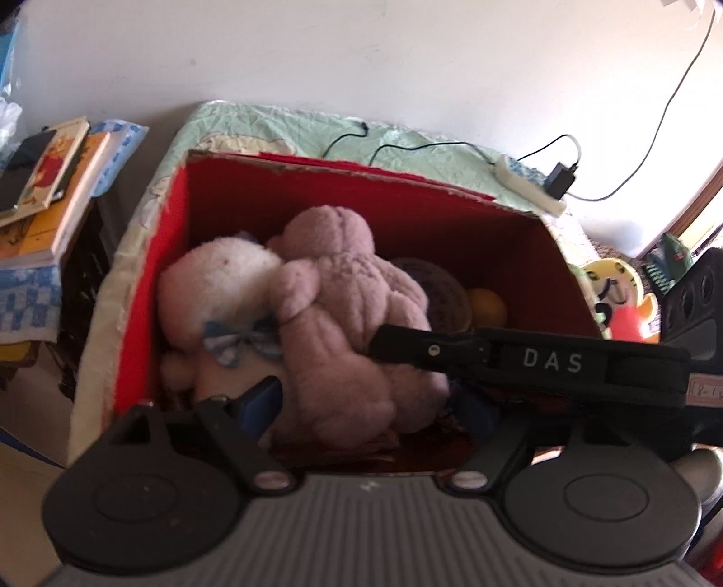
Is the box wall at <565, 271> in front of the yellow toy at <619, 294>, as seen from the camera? yes
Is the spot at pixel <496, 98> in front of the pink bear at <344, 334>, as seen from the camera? no
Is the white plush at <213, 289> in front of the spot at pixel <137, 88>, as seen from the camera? yes
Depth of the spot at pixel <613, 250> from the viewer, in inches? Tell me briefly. The depth of the spot at pixel <613, 250> is 40.6 inches.
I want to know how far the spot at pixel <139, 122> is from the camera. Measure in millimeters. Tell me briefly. Measured from the camera, the spot at pixel <139, 122> is 460 millimeters away.
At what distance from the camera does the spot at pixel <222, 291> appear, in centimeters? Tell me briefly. The spot at pixel <222, 291> appears at a camera distance of 16.0 centimeters.
